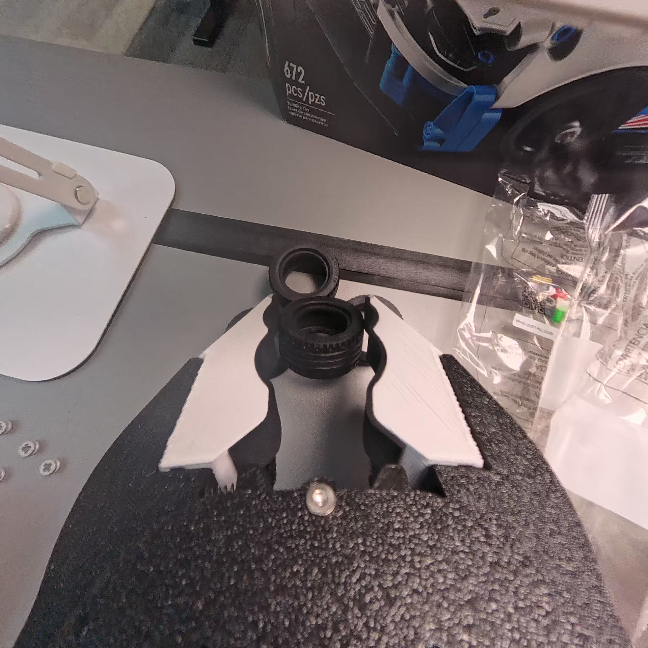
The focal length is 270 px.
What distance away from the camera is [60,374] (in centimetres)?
15.7

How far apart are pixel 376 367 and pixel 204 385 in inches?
2.43

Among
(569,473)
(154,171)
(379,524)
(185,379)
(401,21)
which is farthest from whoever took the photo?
(154,171)

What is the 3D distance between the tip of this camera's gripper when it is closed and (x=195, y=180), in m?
0.15

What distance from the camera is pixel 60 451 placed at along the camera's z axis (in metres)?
0.15

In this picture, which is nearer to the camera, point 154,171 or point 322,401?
point 322,401

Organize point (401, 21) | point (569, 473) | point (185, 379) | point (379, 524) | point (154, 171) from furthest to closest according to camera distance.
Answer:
point (154, 171) > point (401, 21) > point (569, 473) > point (185, 379) > point (379, 524)

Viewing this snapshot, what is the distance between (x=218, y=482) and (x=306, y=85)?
0.798 feet

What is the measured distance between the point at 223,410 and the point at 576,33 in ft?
0.70

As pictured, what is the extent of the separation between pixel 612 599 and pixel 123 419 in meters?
0.25

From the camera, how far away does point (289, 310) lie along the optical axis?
0.14 metres

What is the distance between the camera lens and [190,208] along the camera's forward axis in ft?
0.65

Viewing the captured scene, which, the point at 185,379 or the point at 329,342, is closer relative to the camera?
the point at 185,379

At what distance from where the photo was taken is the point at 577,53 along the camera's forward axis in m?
0.13

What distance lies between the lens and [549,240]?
181 millimetres

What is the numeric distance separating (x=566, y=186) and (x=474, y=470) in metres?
0.21

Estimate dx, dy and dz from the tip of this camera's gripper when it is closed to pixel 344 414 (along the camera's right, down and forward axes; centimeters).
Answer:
(1.2, 6.8, 0.7)

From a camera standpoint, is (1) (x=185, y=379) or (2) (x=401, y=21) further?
(2) (x=401, y=21)

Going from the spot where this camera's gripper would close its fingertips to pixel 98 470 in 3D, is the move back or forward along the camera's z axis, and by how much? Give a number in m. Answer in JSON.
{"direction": "back", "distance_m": 0.093}

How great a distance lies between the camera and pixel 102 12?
1300mm

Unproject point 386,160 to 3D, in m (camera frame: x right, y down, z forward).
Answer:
(0.051, -0.132, 0.219)

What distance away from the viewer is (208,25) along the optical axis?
1.27 metres

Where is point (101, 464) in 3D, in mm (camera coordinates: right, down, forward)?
(-51, 32, 62)

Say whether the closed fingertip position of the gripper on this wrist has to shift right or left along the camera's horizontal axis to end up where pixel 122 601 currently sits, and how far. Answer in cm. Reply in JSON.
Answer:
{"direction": "left", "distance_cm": 3.0}

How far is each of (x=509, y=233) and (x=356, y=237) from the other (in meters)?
0.10

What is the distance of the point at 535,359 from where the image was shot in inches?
6.24

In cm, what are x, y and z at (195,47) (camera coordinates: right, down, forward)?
(-60.0, -128.7, 126.7)
